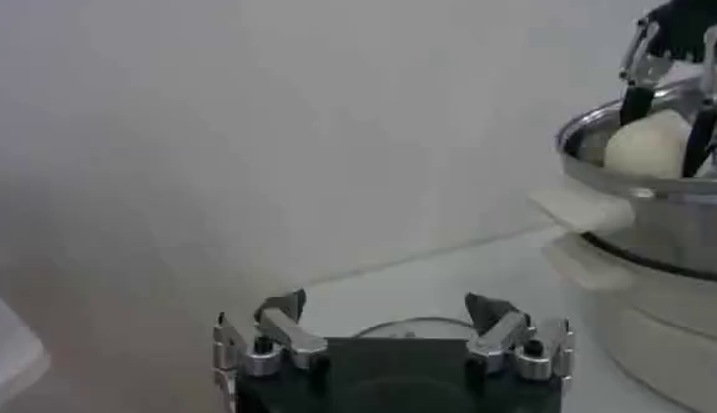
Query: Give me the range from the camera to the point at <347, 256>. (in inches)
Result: 29.2 inches
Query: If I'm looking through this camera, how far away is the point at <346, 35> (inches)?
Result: 23.6 inches
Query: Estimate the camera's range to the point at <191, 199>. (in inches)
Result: 28.6 inches
